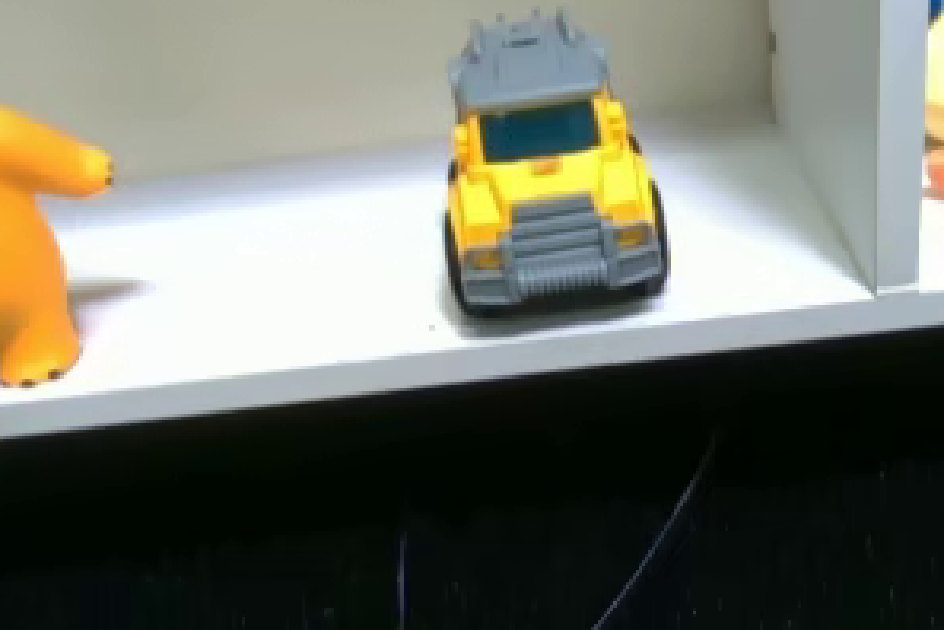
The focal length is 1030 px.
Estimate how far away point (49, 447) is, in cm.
47.0
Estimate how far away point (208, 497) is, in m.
0.42
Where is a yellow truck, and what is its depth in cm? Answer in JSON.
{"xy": [557, 221], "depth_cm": 27.7}
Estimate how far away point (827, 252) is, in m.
0.31
